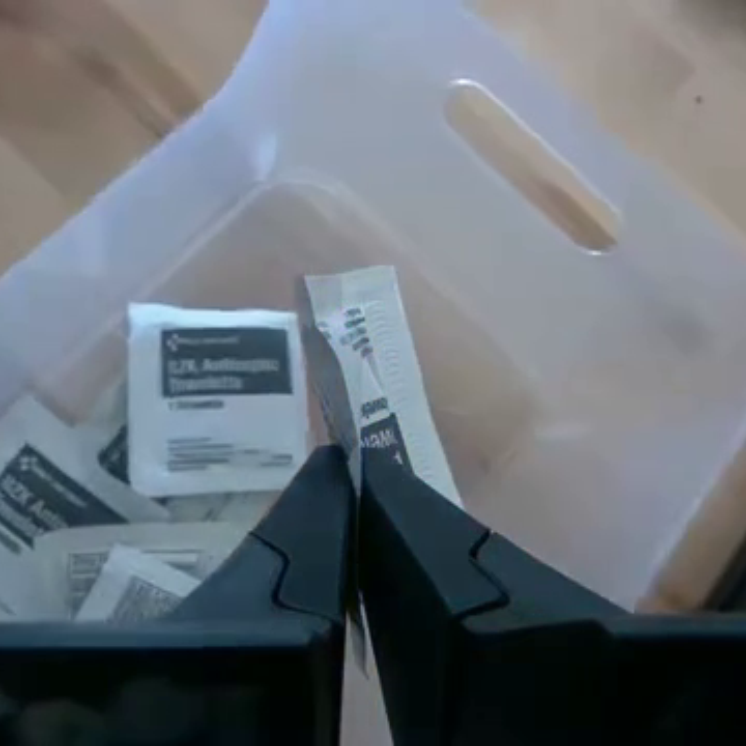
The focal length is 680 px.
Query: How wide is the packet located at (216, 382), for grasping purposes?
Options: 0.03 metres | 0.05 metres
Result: 0.05 metres
